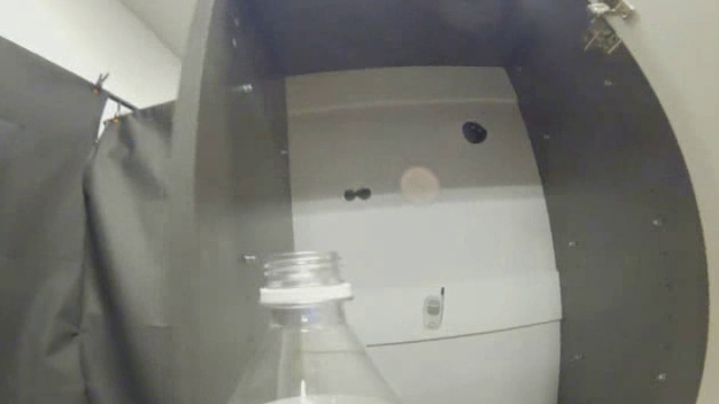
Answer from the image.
A string stretched from point x=473, y=224 to point x=401, y=137 would measure 15.8 centimetres.
The Euclidean distance from point x=574, y=37 to point x=478, y=344 measures 43.7 centimetres.
The estimated distance from point x=334, y=340 to point x=571, y=52 is 44.0 centimetres.
The camera sees point x=401, y=137 at a depth of 47.8 centimetres.
The distance from the camera to point x=334, y=340 is 10.7 centimetres.
Point x=574, y=37 appears at a camera distance of 33.2 centimetres.
From the lens, point x=473, y=224 is about 44.9 centimetres away.
